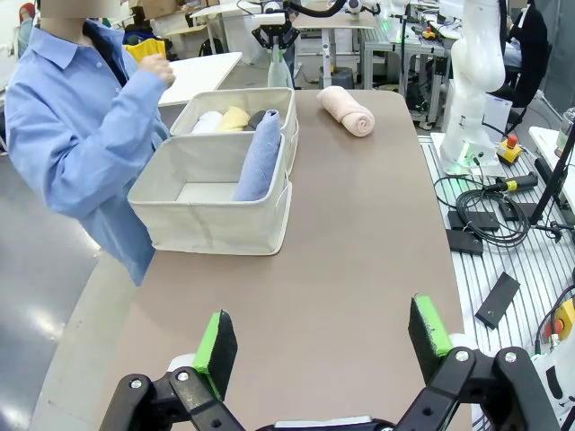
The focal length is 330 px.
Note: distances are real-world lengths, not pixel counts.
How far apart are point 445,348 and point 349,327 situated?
1.429 feet

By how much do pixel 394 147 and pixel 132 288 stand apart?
150.2 cm

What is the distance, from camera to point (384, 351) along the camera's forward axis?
0.465 metres

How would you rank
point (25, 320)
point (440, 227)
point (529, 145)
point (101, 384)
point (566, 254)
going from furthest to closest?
point (529, 145) → point (25, 320) → point (101, 384) → point (566, 254) → point (440, 227)

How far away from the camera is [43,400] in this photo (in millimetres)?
1150

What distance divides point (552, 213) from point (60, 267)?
2.582 m

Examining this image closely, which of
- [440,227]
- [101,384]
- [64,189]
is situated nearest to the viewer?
[64,189]

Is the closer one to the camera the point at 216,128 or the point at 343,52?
the point at 216,128

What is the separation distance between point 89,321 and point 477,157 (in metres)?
1.942

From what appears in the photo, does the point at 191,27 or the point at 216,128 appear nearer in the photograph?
the point at 216,128

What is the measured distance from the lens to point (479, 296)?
65.2 centimetres

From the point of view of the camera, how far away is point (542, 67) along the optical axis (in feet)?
5.003

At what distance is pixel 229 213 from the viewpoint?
1.766 feet

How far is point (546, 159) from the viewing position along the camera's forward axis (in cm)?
88.4

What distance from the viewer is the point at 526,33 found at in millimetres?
1393

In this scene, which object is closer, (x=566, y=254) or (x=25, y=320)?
(x=566, y=254)

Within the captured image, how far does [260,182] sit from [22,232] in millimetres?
2629

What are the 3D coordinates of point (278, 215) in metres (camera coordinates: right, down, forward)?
(-0.014, -0.008, 0.616)

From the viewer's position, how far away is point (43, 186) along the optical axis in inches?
17.35

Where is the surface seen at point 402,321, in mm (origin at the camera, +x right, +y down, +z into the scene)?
(191, 169, 495)

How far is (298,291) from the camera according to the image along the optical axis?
55.8cm

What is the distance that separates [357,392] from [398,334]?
118 millimetres

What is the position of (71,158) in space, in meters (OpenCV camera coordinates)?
(-0.360, -0.102, 0.457)
